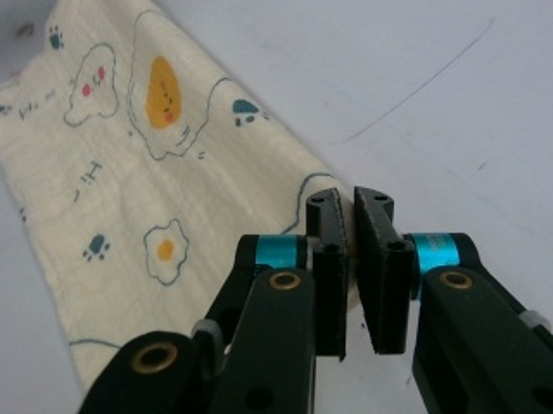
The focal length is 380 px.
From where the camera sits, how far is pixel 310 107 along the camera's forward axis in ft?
0.685

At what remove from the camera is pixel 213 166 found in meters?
0.199

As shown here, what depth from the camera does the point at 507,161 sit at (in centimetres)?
16.2

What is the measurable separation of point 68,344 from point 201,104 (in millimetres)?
134

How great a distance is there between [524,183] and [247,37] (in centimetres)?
19.2

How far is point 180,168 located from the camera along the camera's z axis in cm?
21.1

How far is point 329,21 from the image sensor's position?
23.9 cm

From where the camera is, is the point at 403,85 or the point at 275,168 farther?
the point at 403,85

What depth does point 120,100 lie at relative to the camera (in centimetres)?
25.3

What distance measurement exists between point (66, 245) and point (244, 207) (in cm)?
10.3

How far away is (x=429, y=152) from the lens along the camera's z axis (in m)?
0.175

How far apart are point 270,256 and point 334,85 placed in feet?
0.508

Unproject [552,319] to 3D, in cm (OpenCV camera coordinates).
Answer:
(10.1, 4.2, 12.9)

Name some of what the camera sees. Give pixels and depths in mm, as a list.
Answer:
- cloth (139, 156): 229 mm

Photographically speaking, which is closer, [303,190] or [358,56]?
[303,190]

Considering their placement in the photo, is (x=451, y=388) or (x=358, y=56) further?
(x=358, y=56)

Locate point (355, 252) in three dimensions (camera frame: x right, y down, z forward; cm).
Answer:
(2.2, 1.3, 10.3)

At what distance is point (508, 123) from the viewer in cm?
17.0
